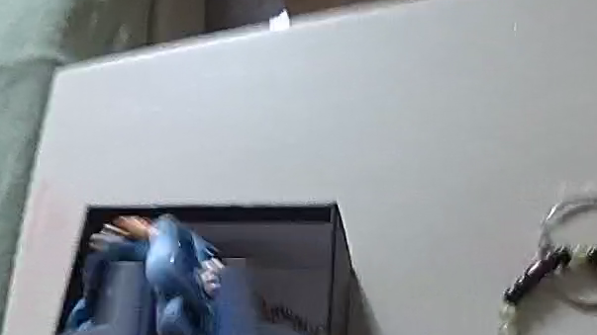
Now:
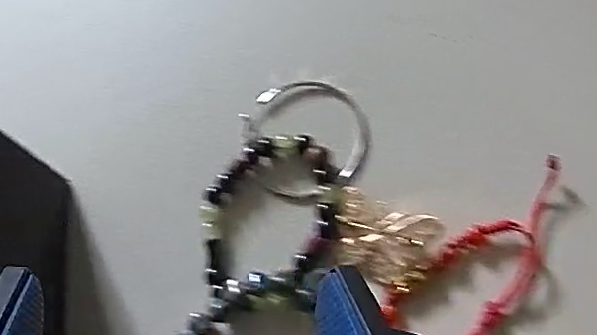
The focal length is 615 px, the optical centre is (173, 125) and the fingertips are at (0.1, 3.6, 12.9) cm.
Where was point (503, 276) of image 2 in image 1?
out of view
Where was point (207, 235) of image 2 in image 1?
out of view
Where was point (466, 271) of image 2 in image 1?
out of view
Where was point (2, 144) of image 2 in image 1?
[335, 219]
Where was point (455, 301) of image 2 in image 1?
out of view
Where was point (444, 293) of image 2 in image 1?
out of view
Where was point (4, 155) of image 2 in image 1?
[336, 230]
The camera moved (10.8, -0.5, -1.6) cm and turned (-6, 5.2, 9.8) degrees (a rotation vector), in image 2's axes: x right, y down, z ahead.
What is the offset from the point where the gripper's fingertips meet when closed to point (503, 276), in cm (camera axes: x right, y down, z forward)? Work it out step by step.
Same point in image 1: out of view, so can't triangulate
Depth ≈ 18.9 cm
Right of the camera ≈ 11.6 cm
Down from the camera ≈ 5.3 cm
Offset = (right, down, depth) - fingertips = (11.6, 5.3, 18.9) - (0.1, 3.6, 12.9) = (11.5, 1.7, 6.0) cm
Between the fingers? no
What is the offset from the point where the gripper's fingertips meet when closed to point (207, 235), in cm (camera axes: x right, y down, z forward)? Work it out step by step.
Same point in image 1: out of view, so can't triangulate
Depth ≈ 24.1 cm
Right of the camera = (x - centre x) · depth / focal length = (207 - 173) · 24.1 / 615 = 1.3 cm
Down from the camera = (y - centre y) · depth / focal length = (235 - 125) · 24.1 / 615 = 4.3 cm
Offset = (right, down, depth) - fingertips = (1.3, 4.3, 24.1) - (0.1, 3.6, 12.9) = (1.2, 0.7, 11.2) cm
Between the fingers? no
